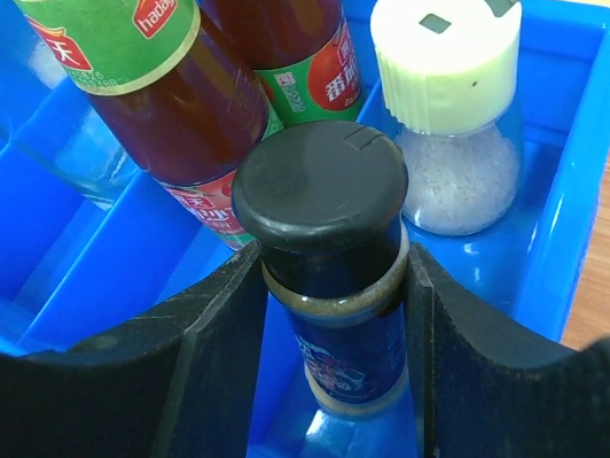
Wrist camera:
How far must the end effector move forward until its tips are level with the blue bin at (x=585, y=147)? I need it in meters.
approximately 0.028 m
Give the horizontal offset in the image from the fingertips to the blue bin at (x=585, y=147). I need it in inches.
3.1 in right
